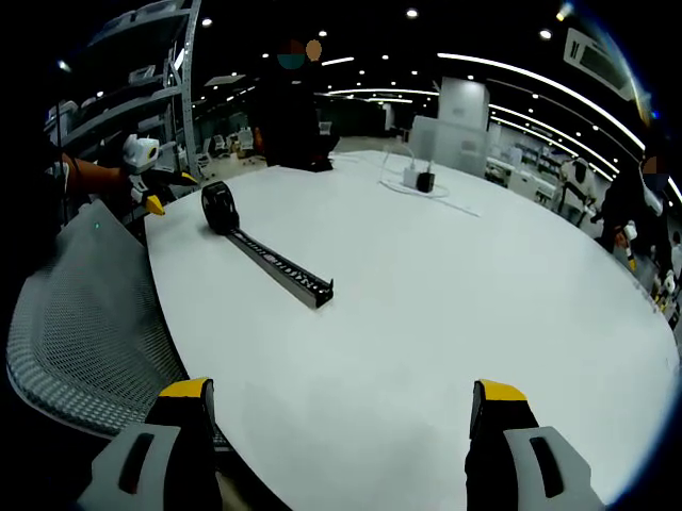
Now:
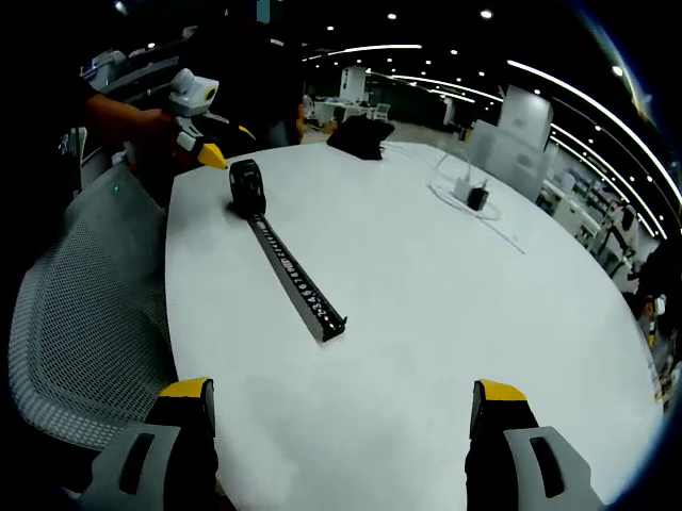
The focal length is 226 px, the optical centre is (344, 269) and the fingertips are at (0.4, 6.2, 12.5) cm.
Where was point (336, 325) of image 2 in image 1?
[325, 290]
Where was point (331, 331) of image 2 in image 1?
[323, 298]
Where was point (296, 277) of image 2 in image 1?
[281, 265]
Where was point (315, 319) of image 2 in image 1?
[306, 292]
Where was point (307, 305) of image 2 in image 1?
[295, 282]
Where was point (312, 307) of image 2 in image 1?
[301, 282]
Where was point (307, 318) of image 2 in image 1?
[297, 293]
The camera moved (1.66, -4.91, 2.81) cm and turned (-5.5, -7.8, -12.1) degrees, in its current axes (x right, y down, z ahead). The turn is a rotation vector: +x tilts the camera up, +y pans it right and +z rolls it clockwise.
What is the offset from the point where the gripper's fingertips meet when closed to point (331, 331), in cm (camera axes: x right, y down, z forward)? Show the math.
In image 1: (323, 298)
Lens distortion: small
Corrected for the turn = (323, 298) rotated by (5.5, 7.8, 12.1) degrees = (350, 274)
Disparity in y = 274 - 331 = -57 px
Pixels from centre = 274 - 269 = 5 px
Depth = (focal length * move down - pixels from centre * move ahead) / disparity = (226 * (-4.91) - 5 * 2.81) / (-57) = (-1109.66 - 14.05) / (-57) = -1123.71 / (-57) = 19.7 cm
Right of the camera = (x - centre x) * depth / focal length = (331 - 344) * 19.7 / 226 = -1.1 cm
Down from the camera = (y - centre y) * depth / focal length = (331 - 269) * 19.7 / 226 = 5.4 cm
From the fingertips = (right, down, depth) - fingertips = (-1.1, 5.4, 19.7) - (0.4, 6.2, 12.5) = (-1.5, -0.8, 7.2) cm
Between the fingers? no
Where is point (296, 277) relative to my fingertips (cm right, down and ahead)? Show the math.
In image 1: (281, 265)
Lens distortion: small
Corrected for the turn = (281, 265) rotated by (5.5, 7.8, 12.1) degrees = (317, 234)
Disparity in y = 234 - 277 = -43 px
Pixels from centre = 234 - 269 = -35 px
Depth = (focal length * move down - pixels from centre * move ahead) / disparity = (226 * (-4.91) - (-35) * 2.81) / (-43) = (-1109.66 - (-98.35)) / (-43) = -1011.31 / (-43) = 23.5 cm
Right of the camera = (x - centre x) * depth / focal length = (296 - 344) * 23.5 / 226 = -5.0 cm
Down from the camera = (y - centre y) * depth / focal length = (277 - 269) * 23.5 / 226 = 0.8 cm
From the fingertips = (right, down, depth) - fingertips = (-5.0, 0.8, 23.5) - (0.4, 6.2, 12.5) = (-5.4, -5.4, 11.0) cm
Between the fingers? no
